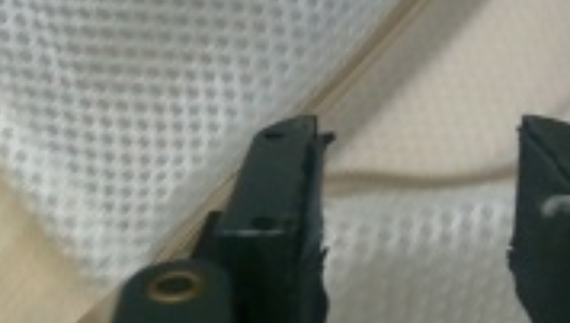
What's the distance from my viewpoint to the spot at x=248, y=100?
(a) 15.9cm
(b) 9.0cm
(a)
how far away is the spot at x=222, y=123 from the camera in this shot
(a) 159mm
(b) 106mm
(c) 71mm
(a)
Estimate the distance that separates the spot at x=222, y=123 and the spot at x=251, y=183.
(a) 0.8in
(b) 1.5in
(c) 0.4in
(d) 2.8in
(d)
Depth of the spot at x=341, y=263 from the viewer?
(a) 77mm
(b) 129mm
(b)
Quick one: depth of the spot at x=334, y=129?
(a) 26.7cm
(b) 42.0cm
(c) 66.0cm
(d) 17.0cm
(d)
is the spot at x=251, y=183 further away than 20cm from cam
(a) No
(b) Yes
(a)
